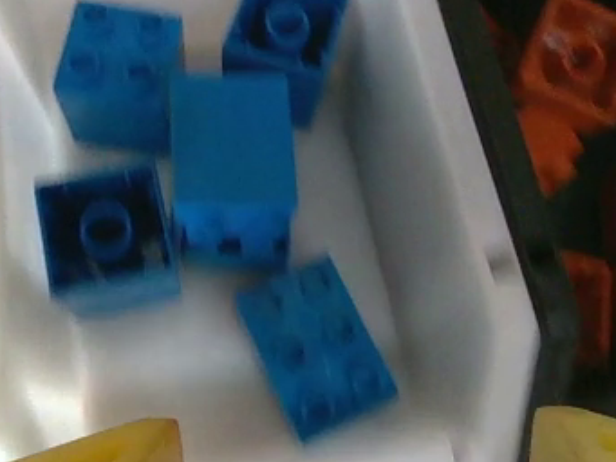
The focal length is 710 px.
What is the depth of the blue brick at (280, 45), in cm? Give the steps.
Actual size ≈ 3.2 cm
Edges: (230, 30), (332, 62)
Size in pixels = √((332 - 230)² + (62 - 30)²) = 107 px
Distance = focal length × actual size / size in pixels = 710 × 3.2 / 107 = 21.2 cm
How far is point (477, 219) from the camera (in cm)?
16.5
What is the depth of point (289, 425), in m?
0.196
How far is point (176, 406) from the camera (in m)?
0.211
